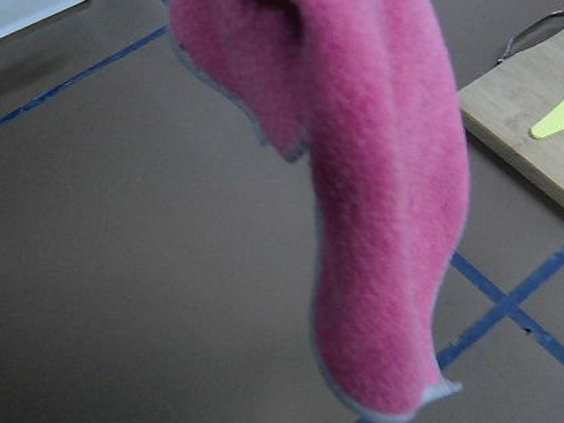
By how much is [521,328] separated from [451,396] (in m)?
0.067

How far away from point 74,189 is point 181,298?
0.465ft

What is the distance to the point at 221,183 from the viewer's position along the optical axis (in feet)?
1.622

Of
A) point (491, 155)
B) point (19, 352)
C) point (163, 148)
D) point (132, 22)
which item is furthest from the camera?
point (132, 22)

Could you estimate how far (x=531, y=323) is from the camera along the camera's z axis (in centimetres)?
40.8

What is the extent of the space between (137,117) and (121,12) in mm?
148

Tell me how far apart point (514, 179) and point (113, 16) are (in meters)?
0.413

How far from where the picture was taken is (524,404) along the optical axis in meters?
0.380

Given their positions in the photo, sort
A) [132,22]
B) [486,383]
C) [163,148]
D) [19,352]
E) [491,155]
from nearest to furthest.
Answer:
[486,383]
[19,352]
[491,155]
[163,148]
[132,22]

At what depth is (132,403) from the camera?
0.403 metres

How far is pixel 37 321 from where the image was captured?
44.2 cm

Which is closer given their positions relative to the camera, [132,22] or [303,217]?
[303,217]

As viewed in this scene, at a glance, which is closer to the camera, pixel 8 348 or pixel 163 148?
pixel 8 348

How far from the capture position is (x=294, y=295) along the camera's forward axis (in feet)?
1.426

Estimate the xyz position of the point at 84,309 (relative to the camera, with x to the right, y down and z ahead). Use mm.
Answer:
(-142, 70, 444)

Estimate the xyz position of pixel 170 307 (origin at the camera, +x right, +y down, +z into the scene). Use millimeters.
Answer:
(-79, 68, 438)

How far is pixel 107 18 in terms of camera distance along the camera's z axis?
0.622m

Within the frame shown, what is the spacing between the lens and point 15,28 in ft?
2.059

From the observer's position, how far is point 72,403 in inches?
15.98

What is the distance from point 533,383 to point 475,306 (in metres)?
0.059

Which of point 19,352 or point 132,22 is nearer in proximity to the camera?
point 19,352

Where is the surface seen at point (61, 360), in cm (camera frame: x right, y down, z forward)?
(-15.2, 10.2, 42.4)

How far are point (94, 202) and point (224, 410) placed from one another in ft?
0.664
